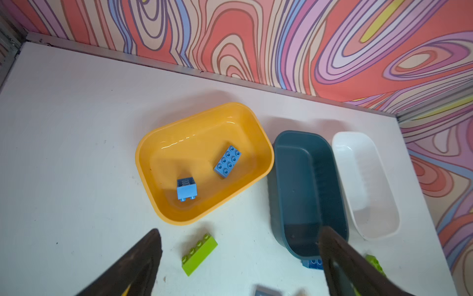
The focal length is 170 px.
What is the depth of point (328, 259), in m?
0.09
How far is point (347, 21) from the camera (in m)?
0.36
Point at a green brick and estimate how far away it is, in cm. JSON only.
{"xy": [199, 252], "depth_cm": 28.7}
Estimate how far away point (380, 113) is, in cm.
65.8
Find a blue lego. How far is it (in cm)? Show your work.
Position in the image: (225, 164)
Endpoints: (218, 174), (236, 149)
Span in pixels = √((236 - 218)² + (174 - 149)²) = 31 px
True span ≈ 6.6 cm
Distance = focal length · true span / span in pixels = 170 · 6.6 / 31 = 36.2 cm
